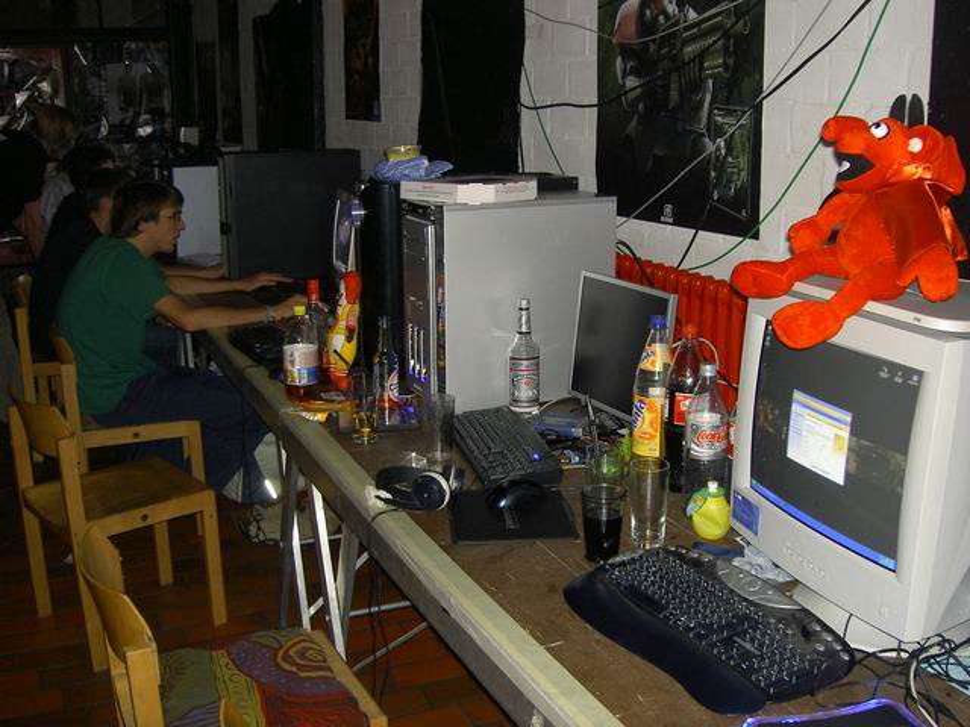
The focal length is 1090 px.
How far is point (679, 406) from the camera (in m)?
2.18
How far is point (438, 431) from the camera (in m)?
2.40
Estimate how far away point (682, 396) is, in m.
2.18
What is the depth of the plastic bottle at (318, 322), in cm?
301.9
